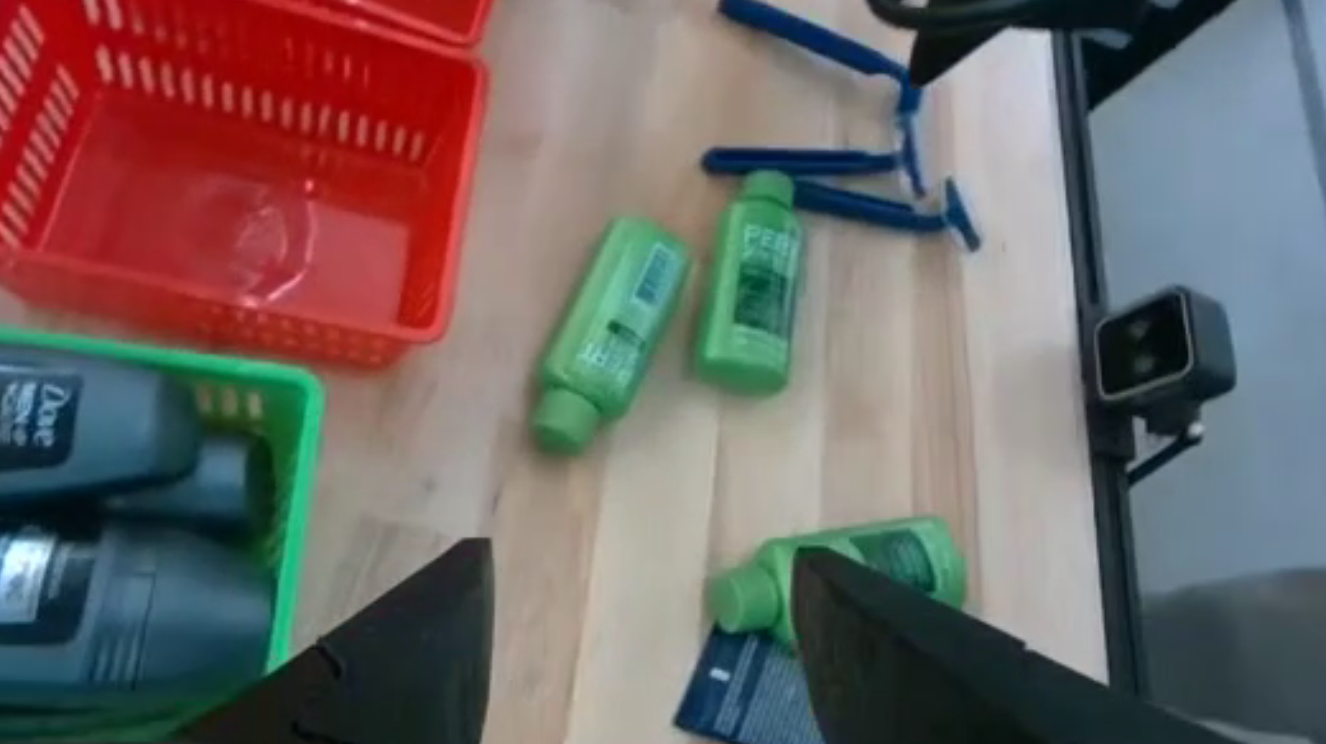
How broad is the green mini bottle at (595, 363) in centimetres? Use a full sentence.
The width of the green mini bottle at (595, 363) is 3.5 cm.
Estimate the distance that separates the green basket at (253, 396) and the green mini bottle at (595, 363). (Unit: centimetres) Use a full sentence.
The actual distance between the green basket at (253, 396) and the green mini bottle at (595, 363) is close to 11.7 cm.
Depth of the green basket from the viewer in centimetres? Use a full sentence.
The distance between the camera and the green basket comes out to 23.4 cm.
